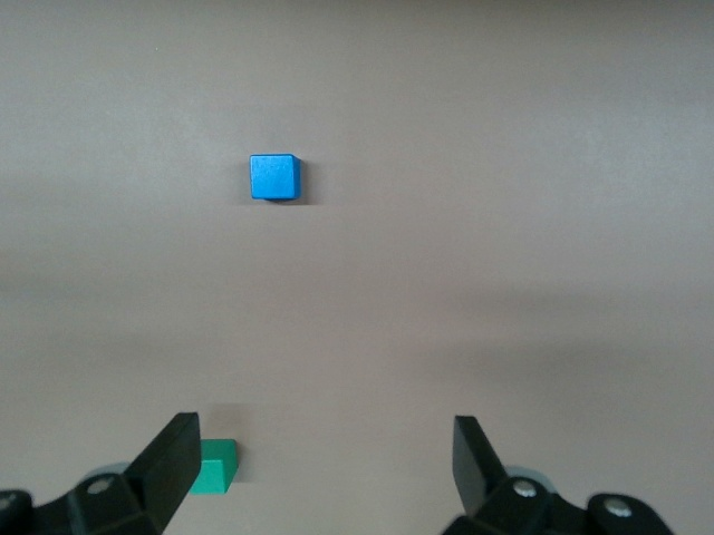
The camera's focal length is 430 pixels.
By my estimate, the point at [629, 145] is 518 millimeters from the camera.
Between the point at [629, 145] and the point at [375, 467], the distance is 529 millimeters.
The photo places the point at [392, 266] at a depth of 549 millimeters.
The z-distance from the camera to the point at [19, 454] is 603 millimeters.
